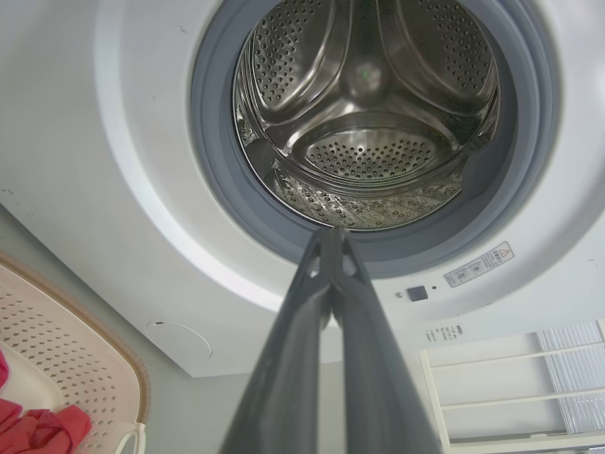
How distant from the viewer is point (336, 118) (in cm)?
67.6

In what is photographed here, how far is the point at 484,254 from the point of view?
0.341m

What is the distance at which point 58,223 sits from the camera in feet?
1.409

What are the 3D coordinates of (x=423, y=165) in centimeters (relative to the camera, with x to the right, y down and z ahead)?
(28.3, -14.4, 70.3)

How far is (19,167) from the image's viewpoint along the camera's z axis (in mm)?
388

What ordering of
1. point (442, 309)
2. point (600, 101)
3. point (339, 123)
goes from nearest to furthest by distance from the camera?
point (600, 101), point (442, 309), point (339, 123)

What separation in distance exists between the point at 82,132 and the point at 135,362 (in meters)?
0.274

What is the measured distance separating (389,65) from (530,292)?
480 mm

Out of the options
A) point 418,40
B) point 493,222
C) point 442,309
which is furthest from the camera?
point 418,40

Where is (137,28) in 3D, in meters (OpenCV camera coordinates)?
(-0.148, -0.178, 0.285)

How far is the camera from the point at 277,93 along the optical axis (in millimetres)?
673

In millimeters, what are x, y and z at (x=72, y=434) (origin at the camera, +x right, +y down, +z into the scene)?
(-267, 242, 382)

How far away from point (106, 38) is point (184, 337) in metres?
0.422

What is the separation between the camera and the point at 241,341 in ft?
1.648

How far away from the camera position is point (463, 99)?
0.589 m

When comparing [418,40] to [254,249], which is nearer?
[254,249]

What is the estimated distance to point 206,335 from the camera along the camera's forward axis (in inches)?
20.16

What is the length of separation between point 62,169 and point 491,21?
1.492ft

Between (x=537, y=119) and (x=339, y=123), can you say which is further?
(x=339, y=123)

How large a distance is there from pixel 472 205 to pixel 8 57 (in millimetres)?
495

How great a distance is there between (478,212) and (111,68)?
1.288 ft

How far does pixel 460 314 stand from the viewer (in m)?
0.377

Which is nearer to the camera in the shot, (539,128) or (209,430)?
(539,128)
